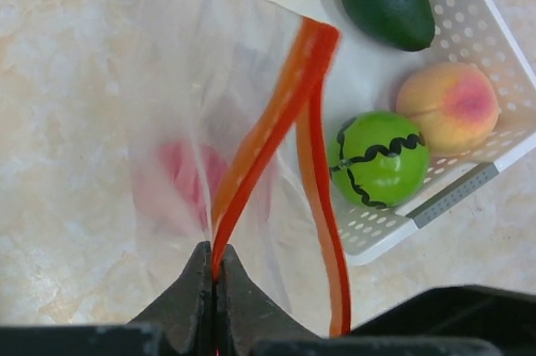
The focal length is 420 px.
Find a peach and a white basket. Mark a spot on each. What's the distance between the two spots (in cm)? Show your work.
Peach: pixel (447, 99), depth: about 33.6 cm
White basket: pixel (473, 35), depth: about 34.6 cm
Offset in the image plane: about 6.3 cm
Depth offset = 34.6 - 33.6 = 1.0 cm
Total distance = sqrt(offset in the image plane^2 + depth offset^2) = sqrt(6.3^2 + 1.0^2) = 6.4 cm
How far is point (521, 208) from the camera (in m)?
0.419
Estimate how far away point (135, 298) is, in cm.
40.2
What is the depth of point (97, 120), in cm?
38.8
